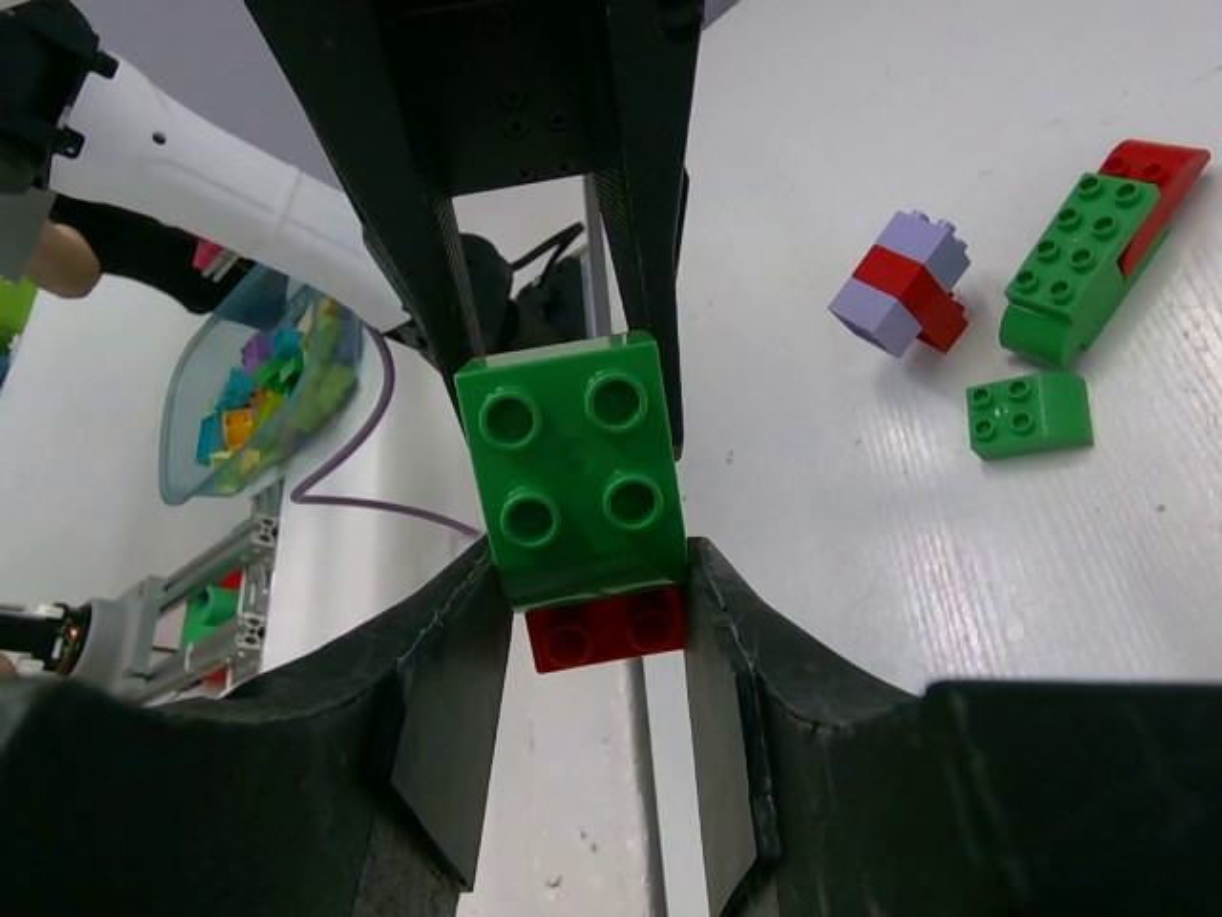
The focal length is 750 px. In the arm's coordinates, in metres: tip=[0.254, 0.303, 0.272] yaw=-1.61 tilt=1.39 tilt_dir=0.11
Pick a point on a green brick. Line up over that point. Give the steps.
Green brick: pixel (569, 449)
Spot straight below the gripper: (987, 699)
Error right in the image ≈ 0.019 m (measured parallel to the ground, though from here the point appears left of the landing spot)
Error up in the image ≈ 0.006 m
Image right, in the arm's axes = (cos(yaw), sin(yaw)) = (cos(-1.61), sin(-1.61)) = (-0.039, -0.999)
Image up, in the arm's axes = (-sin(yaw), cos(yaw)) = (0.999, -0.039)
Move = error right * image right + error up * image up = 0.019 * (-0.039, -0.999) + 0.006 * (0.999, -0.039) = (0.005, -0.019) m
Target = tip + move = (0.254, 0.303) + (0.005, -0.019) = (0.259, 0.284) m
Distance to move = sqrt(0.005^2 + (-0.019)^2) = 0.01965 m
Lined up before the move (within 0.02 m)? 0.01965 < 0.02, so yes
